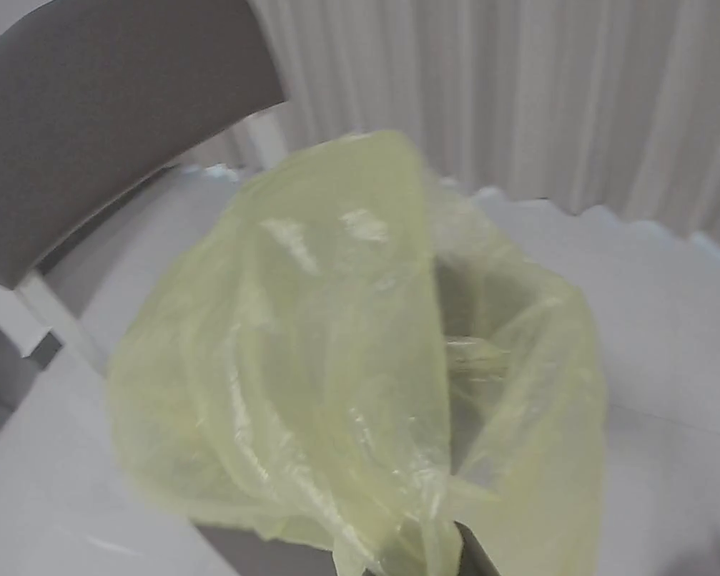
Okay, the surface at (625, 94) versus the surface at (603, 199): which one's closer to the camera?
Answer:
the surface at (625, 94)
How far away does the surface at (392, 39) sit from the point where this was shot? Round it.
Answer:
116 cm
Tell me which of the surface at (292, 61) and the surface at (580, 188) is more distant from the lens.
Answer:
the surface at (292, 61)
camera to the surface at (615, 129) distance pls
Round it.
Answer:
92 cm
distance camera the surface at (551, 98)
Round it.
Answer:
99 cm
How far are the surface at (615, 129) and the surface at (551, 98) from each other? Round it.
Answer:
22 cm
